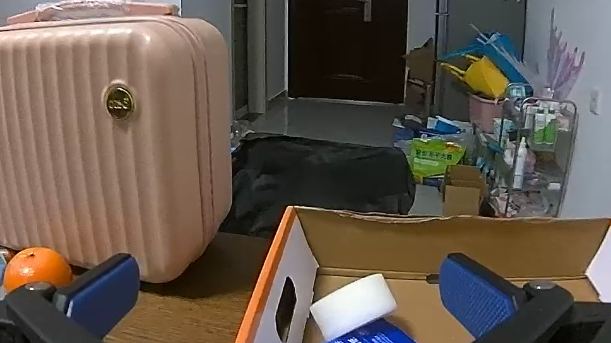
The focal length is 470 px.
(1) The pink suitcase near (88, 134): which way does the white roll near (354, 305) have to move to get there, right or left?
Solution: left
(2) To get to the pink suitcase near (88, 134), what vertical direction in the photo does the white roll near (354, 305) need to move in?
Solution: up
